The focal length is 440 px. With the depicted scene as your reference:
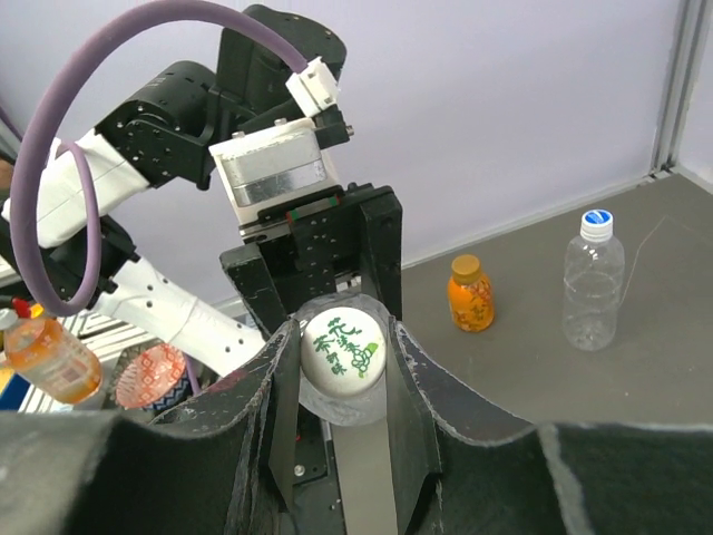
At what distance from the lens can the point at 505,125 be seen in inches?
29.44

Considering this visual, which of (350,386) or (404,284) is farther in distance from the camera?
(404,284)

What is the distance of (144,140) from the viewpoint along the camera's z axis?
293 mm

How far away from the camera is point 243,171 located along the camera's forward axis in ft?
0.598

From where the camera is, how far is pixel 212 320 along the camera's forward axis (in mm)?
506

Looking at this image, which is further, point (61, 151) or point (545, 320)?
point (545, 320)

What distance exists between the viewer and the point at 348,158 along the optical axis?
739 mm

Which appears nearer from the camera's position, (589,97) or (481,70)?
(481,70)

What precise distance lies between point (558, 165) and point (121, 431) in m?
0.905

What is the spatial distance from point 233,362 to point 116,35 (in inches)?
16.22

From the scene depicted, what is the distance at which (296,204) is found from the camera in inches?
9.49

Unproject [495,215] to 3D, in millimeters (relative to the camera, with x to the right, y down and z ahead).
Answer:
(276, -110, 867)

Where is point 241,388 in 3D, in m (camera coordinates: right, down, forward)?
(-0.023, 0.024, 0.088)

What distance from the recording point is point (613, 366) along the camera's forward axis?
56.3 centimetres

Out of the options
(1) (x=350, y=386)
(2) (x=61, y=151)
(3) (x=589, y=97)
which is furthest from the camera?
(3) (x=589, y=97)

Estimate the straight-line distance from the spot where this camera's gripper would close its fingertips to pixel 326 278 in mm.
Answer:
135

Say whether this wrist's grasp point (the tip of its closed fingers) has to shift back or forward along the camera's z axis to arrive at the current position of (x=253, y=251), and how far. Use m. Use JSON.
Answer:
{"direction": "forward", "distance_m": 0.080}

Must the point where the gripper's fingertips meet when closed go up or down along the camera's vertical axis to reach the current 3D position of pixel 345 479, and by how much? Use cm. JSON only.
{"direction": "down", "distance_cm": 24.8}

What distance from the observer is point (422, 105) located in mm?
701

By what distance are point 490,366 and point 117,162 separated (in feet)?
1.698

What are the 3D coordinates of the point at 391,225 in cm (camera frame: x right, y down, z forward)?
(2.0, -2.5, 24.4)

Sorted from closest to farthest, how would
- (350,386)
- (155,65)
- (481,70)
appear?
(350,386) → (155,65) → (481,70)

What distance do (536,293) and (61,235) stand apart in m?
0.625

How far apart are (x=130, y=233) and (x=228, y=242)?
16.6 cm

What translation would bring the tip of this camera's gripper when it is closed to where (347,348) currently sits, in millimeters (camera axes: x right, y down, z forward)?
(1, 4, -12)

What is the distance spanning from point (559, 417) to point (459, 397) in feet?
1.746

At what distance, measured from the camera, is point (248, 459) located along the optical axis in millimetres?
55
